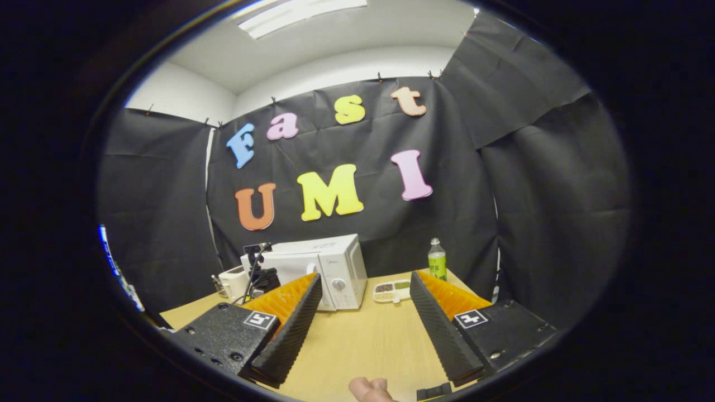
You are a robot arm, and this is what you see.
Report the depth value at the spot at pixel (291, 86).
1382 mm.
Report the depth value at the spot at pixel (370, 154).
936 mm.
Report the depth value at the spot at pixel (349, 215).
926 mm.
Report the depth value at the spot at pixel (397, 228).
880 mm.
